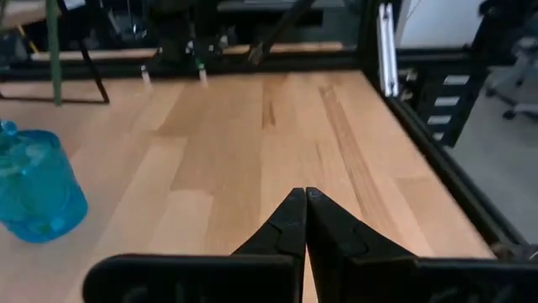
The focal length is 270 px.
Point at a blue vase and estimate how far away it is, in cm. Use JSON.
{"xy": [34, 189], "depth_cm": 20.8}
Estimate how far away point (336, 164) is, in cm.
31.1
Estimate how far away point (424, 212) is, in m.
0.254
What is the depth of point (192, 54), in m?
0.519
